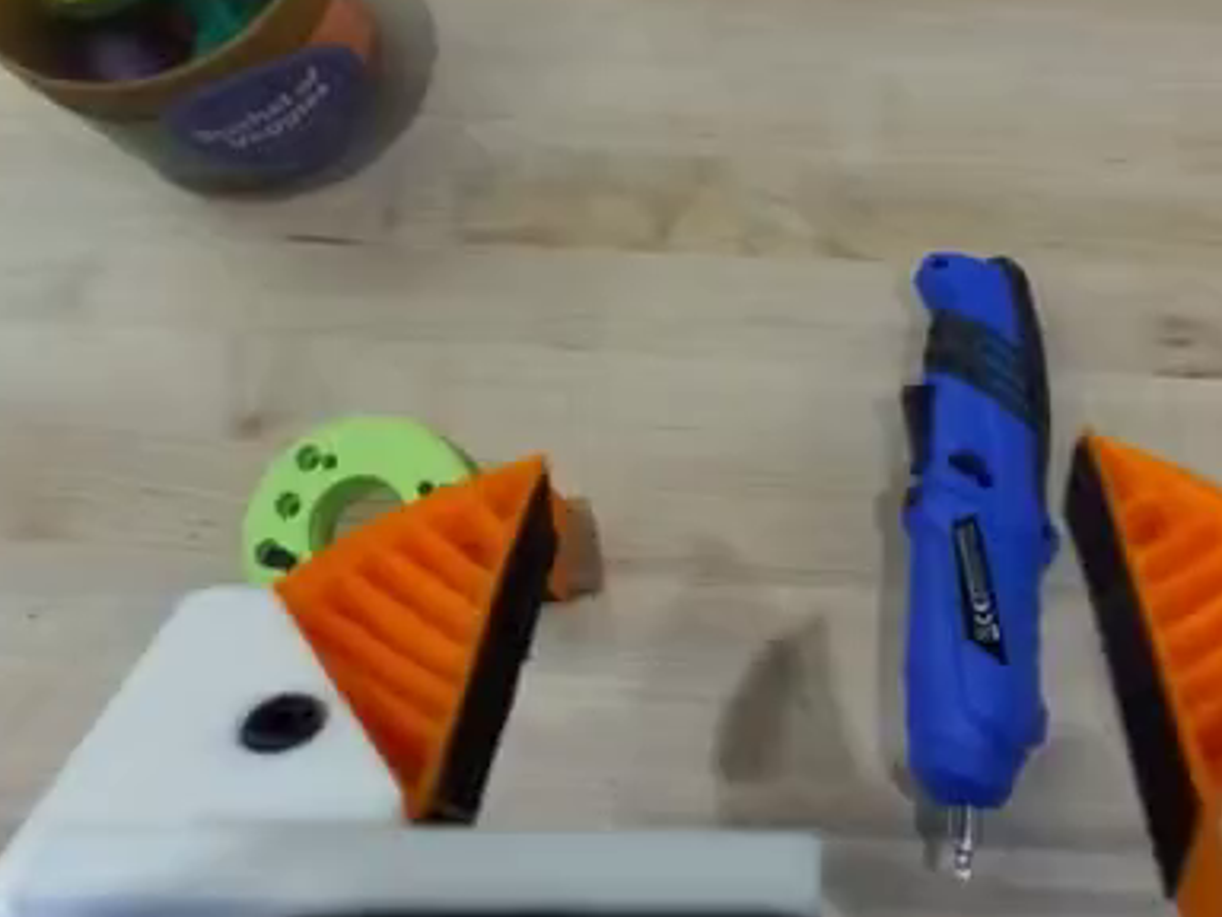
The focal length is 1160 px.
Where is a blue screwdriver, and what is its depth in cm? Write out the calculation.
Location: (978, 412)
Endpoints: (980, 259), (980, 810)
Apparent size = 810 - 259 = 551 px
Physical size ~ 20.0 cm
Depth = focal length * physical size / apparent size = 1160 * 20.0 / 551 = 42.1 cm
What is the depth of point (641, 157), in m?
0.507
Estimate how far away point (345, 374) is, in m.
0.480
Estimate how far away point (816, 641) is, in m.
0.440
